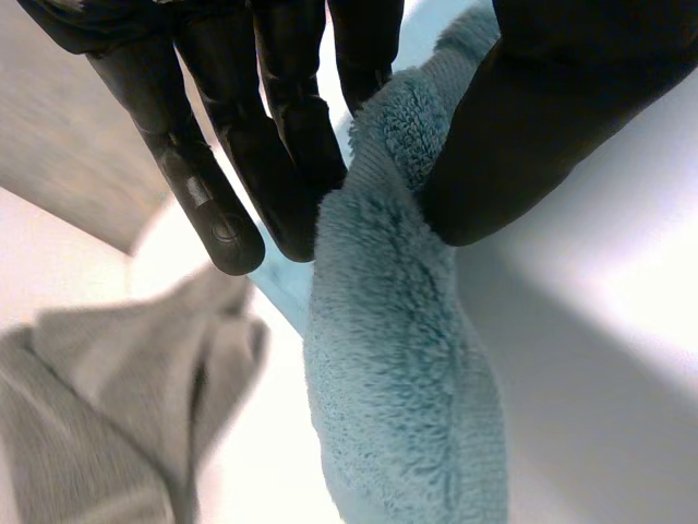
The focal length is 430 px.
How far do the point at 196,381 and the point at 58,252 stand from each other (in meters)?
0.418

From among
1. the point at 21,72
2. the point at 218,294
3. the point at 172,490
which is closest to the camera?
the point at 172,490

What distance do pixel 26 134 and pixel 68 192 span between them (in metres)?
0.094

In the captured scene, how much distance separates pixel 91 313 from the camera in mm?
412

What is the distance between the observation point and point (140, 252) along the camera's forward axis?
683 millimetres

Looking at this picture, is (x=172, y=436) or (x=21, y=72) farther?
(x=21, y=72)

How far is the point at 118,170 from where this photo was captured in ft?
2.206

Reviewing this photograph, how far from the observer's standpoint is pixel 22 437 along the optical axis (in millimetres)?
285

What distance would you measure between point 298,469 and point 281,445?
0.070 feet

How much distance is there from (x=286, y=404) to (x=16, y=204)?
1.861 feet

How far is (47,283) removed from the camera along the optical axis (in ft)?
1.701

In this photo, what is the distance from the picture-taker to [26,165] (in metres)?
0.620

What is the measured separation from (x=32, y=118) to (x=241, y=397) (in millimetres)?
559

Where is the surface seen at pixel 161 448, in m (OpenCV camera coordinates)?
(-0.129, 0.125, 0.291)

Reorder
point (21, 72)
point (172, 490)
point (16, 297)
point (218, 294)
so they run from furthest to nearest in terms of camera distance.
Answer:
point (21, 72)
point (16, 297)
point (218, 294)
point (172, 490)

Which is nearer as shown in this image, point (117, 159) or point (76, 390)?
point (76, 390)

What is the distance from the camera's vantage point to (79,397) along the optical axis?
0.304 meters

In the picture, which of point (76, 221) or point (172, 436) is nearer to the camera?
point (172, 436)

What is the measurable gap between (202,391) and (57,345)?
0.462ft

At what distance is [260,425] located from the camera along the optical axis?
0.935ft

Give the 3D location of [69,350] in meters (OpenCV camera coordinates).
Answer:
(-0.222, 0.067, 0.336)

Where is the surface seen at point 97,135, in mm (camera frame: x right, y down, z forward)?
(-379, -195, 638)

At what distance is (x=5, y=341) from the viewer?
0.347m
